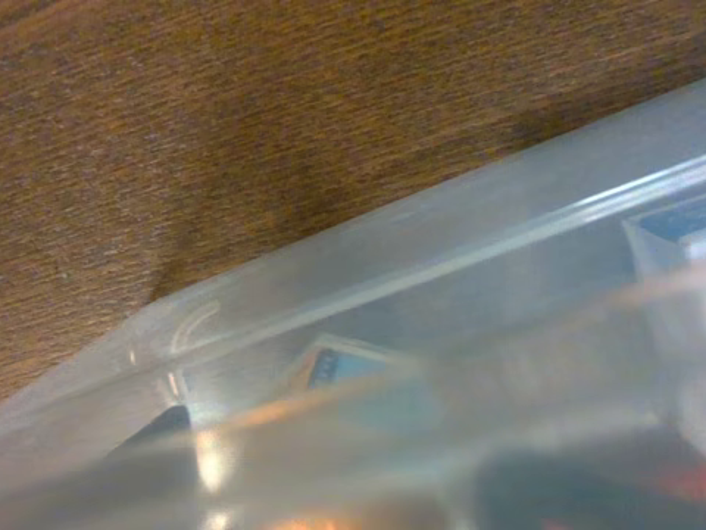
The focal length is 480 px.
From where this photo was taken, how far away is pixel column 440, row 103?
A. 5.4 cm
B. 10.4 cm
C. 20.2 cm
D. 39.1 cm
B. 10.4 cm
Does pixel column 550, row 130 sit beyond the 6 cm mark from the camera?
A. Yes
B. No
A. Yes
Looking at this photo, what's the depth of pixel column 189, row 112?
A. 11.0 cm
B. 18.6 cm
A. 11.0 cm
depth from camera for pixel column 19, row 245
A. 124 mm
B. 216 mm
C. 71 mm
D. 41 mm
A. 124 mm
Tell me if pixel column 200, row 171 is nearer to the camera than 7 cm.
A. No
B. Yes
A. No
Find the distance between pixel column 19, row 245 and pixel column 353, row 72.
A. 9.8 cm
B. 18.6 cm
A. 9.8 cm
